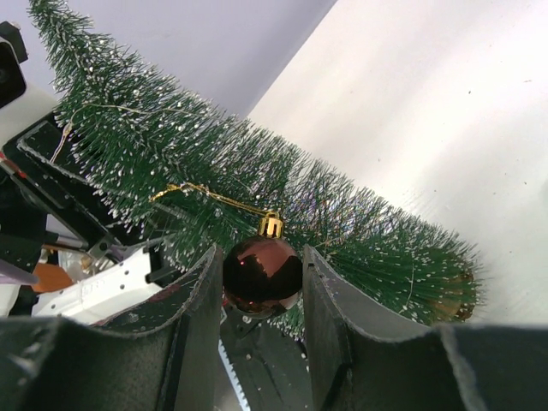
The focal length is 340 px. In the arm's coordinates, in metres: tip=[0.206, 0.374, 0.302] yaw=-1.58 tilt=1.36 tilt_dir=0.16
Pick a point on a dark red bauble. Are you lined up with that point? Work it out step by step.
Dark red bauble: pixel (261, 267)
Going straight down, the gripper lands at: (265, 253)
Error right in the picture ≈ 0.004 m
Error up in the picture ≈ -0.009 m
Picture right, in the arm's axes = (cos(yaw), sin(yaw)) = (cos(-1.58), sin(-1.58)) = (-0.009, -1.000)
Picture up, in the arm's axes = (-sin(yaw), cos(yaw)) = (1.000, -0.009)
Move = error right × picture right + error up × picture up = 0.004 × (-0.009, -1.000) + (-0.009) × (1.000, -0.009) = (-0.009, -0.004) m
Target = tip + move = (0.206, 0.374) + (-0.009, -0.004) = (0.197, 0.370) m
Distance to move = √((-0.009)² + (-0.004)²) = 0.010 m
Lined up (within 0.02 m)? 0.010 < 0.02, so yes
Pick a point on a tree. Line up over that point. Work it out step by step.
Tree: pixel (141, 134)
Going straight down, the gripper lands at: (265, 253)
Error right in the picture ≈ -0.044 m
Error up in the picture ≈ 0.058 m
Picture right, in the arm's axes = (cos(yaw), sin(yaw)) = (cos(-1.58), sin(-1.58)) = (-0.009, -1.000)
Picture up, in the arm's axes = (-sin(yaw), cos(yaw)) = (1.000, -0.009)
Move = error right × picture right + error up × picture up = -0.044 × (-0.009, -1.000) + 0.058 × (1.000, -0.009) = (0.058, 0.043) m
Target = tip + move = (0.206, 0.374) + (0.058, 0.043) = (0.264, 0.417) m
Distance to move = √(0.058² + 0.043²) = 0.072 m
Lined up before the move (within 0.02 m)? 0.072 ≥ 0.02, so no
